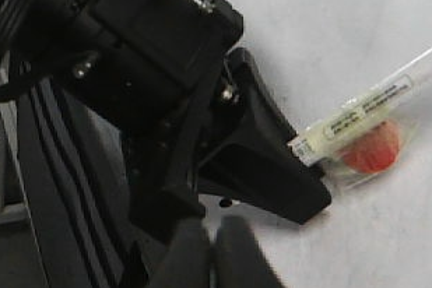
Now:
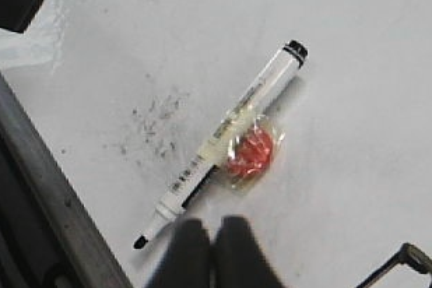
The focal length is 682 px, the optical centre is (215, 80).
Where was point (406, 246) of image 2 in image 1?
out of view
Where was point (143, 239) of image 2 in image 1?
hidden
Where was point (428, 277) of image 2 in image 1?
out of view
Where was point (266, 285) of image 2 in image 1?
on the gripper
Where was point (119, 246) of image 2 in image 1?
hidden
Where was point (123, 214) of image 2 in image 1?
hidden
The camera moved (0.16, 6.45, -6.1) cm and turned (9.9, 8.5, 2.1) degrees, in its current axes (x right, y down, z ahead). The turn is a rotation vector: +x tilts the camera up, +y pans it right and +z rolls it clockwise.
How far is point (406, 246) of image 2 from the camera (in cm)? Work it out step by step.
In image 1: out of view, so can't triangulate
Depth by eye ≈ 30.7 cm
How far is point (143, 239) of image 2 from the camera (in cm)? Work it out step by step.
In image 1: hidden, so can't triangulate
Depth by eye ≈ 37.3 cm
